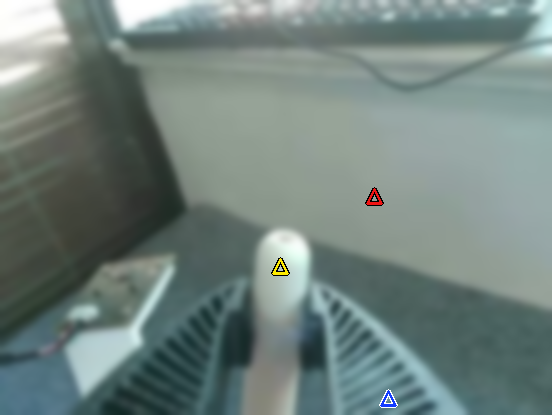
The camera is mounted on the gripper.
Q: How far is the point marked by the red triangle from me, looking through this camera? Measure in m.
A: about 0.599 m
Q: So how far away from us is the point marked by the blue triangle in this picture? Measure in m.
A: about 0.089 m
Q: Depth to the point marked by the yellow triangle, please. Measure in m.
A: about 0.119 m
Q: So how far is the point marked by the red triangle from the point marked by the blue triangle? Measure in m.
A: about 0.521 m
